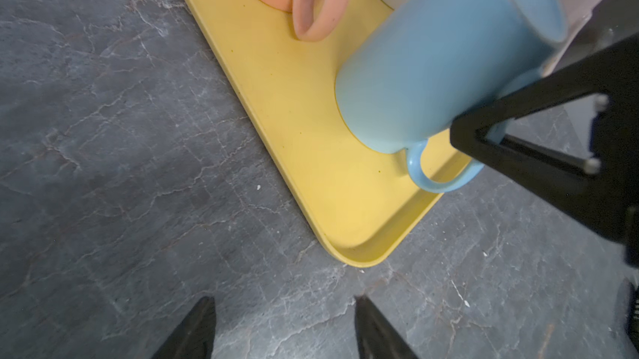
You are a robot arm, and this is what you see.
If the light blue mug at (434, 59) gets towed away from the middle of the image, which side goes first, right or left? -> right
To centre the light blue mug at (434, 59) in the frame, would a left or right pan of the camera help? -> right
